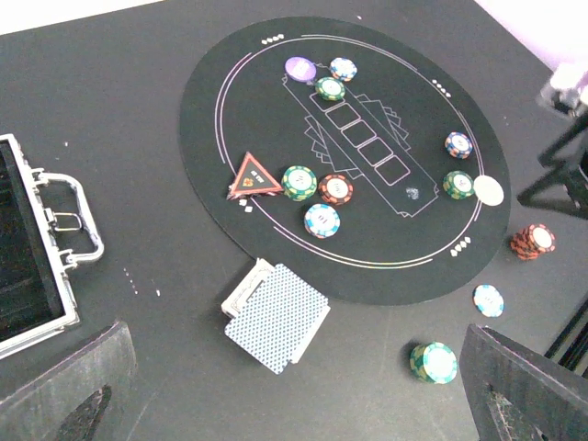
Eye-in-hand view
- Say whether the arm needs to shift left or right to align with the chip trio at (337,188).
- Right
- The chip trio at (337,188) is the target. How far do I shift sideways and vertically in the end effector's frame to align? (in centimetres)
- 4.7 cm right, then 8.4 cm down
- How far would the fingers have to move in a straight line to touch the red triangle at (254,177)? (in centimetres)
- 34.6 cm
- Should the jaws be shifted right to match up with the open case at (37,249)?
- No
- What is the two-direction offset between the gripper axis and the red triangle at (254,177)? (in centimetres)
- 5.3 cm left, then 6.5 cm down
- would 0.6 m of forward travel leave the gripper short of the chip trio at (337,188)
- No
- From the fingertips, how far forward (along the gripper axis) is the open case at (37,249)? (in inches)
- 7.9 in
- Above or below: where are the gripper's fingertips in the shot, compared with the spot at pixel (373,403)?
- Above
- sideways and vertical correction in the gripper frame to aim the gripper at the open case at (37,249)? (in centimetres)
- 23.4 cm left, then 8.7 cm down
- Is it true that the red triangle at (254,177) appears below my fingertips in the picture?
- No
